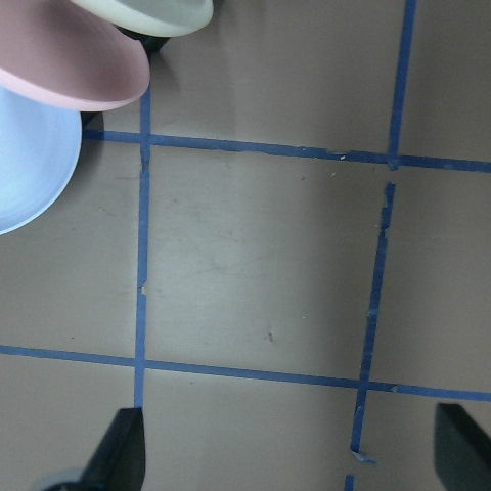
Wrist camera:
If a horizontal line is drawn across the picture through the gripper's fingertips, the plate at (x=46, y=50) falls above it.
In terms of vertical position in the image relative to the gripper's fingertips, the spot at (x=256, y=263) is further up.
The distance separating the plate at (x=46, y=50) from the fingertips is 30.3 centimeters.
